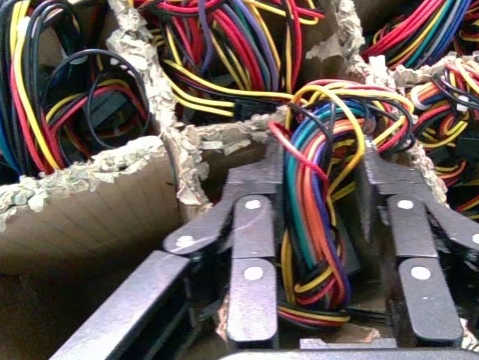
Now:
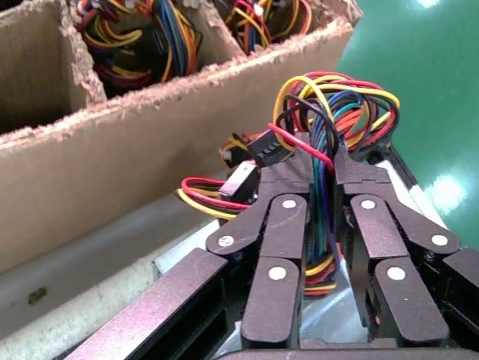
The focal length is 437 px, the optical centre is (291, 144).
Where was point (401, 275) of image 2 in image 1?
on the gripper
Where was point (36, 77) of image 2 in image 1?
hidden
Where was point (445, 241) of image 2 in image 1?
on the gripper
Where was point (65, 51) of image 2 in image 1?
hidden
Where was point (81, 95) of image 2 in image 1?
hidden
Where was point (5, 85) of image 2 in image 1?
hidden
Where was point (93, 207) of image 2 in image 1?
hidden
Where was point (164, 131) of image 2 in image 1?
out of view
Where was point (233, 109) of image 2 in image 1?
out of view
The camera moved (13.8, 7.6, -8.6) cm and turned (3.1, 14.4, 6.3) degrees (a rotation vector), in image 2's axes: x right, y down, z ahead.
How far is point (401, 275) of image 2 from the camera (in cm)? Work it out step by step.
Match in image 1: it moves with the camera, so can't triangulate
Depth ≈ 8.9 cm
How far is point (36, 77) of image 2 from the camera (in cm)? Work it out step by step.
Match in image 1: hidden, so can't triangulate
Depth ≈ 31.6 cm
